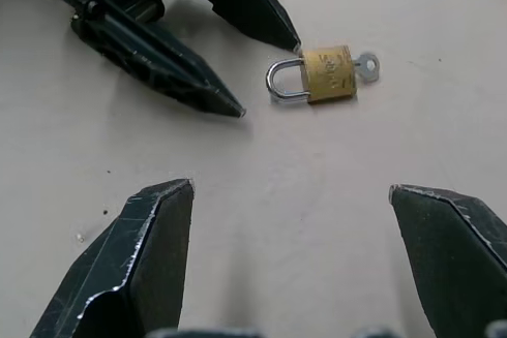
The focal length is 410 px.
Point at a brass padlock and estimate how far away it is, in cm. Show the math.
Position in the image: (328, 69)
Opposite edges: (319, 50), (326, 100)
Size in the image = √((326 − 319)² + (100 − 50)²) = 50 px
True size ≈ 2.4 cm
Depth = focal length × true size ÷ size in the image = 410 × 2.4 ÷ 50 = 19.7 cm
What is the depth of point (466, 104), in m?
0.200
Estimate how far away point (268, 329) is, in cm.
13.9
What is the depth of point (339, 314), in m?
0.143
